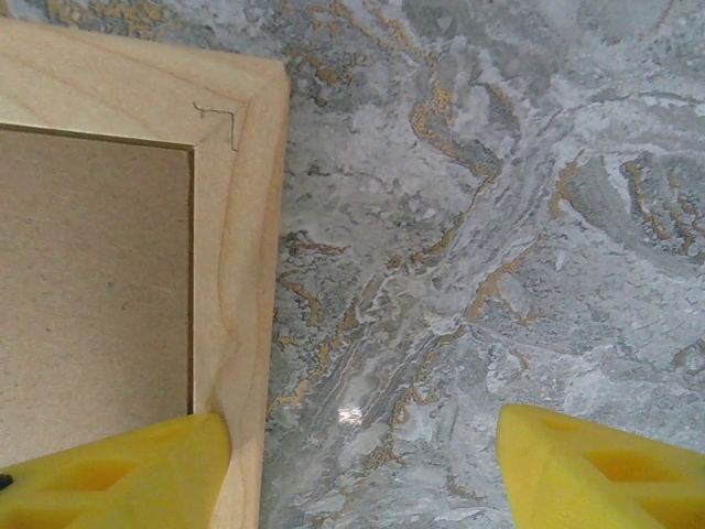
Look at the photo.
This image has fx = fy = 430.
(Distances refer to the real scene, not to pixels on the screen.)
Now find how far the point at 605,208 is from the point at 657,195. Tell me briefly. Roughly 1.4 centimeters.
Is the point at 605,208 more remote from the camera than the point at 249,291? (yes/no) yes
What's the distance from my viewpoint to the point at 657,195? Tell me briefly. The point at 657,195 sits about 10.7 centimeters away.
If I'm looking through this camera, how far away is the point at 462,137? Tell me briefly. Its depth is about 9.4 centimeters.
Estimate the camera's range to the point at 181,201. Tell me briefly. It's roughly 8.1 centimeters from the lens.
How far does the camera sit from the point at 674,168? Tell me briefly. I'd say 10.5 centimeters.
